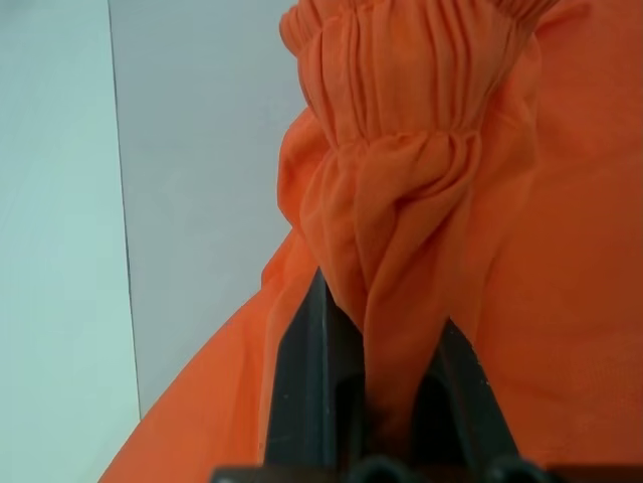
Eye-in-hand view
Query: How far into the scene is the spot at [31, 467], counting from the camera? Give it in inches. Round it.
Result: 11 inches
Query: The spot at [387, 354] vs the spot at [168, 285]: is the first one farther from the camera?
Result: No
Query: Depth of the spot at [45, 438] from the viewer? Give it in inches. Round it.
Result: 11 inches
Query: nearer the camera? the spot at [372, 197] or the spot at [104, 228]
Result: The spot at [372, 197]
